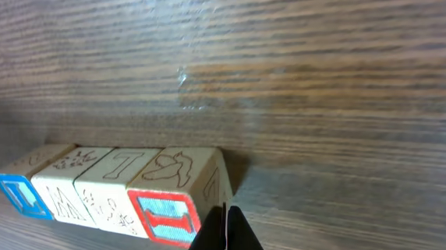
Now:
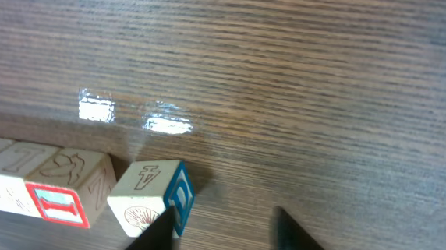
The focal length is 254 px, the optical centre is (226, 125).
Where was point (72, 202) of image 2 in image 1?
[185, 212]
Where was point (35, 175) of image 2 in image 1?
[138, 180]
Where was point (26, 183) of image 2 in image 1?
[129, 190]
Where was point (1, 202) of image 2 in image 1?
[103, 219]
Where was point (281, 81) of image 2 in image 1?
out of view
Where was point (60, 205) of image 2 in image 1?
[170, 218]
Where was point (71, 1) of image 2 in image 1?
out of view
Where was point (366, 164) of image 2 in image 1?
out of view
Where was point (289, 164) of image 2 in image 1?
out of view
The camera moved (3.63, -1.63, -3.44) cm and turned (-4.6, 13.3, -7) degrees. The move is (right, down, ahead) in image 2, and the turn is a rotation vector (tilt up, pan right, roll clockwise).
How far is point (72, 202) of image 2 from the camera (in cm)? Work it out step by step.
Match in image 1: (185, 212)
Lens distortion: small
With the camera's turn undone = (185, 212) rotated by (4.6, -13.3, 7) degrees = (113, 186)
Parallax in x = 113 − 72 = 41 px
Pixels from centre = 113 − 226 = -113 px
Depth = (focal length × move right − pixels from centre × move ahead) ÷ parallax = (254 × 3.63 − (-113) × (-3.44)) ÷ 41 = (922.02 − 388.72) ÷ 41 = 533.3 ÷ 41 = 13.0 cm
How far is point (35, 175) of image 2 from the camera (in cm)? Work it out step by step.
Match in image 1: (138, 180)
Lens distortion: small
With the camera's turn undone = (138, 180) rotated by (4.6, -13.3, 7) degrees = (61, 148)
Parallax in y = 148 − 175 = -27 px
Pixels from centre = 148 − 125 = 23 px
Depth = (focal length × move down − pixels from centre × move ahead) ÷ parallax = (254 × (-1.63) − 23 × (-3.44)) ÷ (-27) = (-414.02 − (-79.12)) ÷ (-27) = -334.9 ÷ (-27) = 12.4 cm
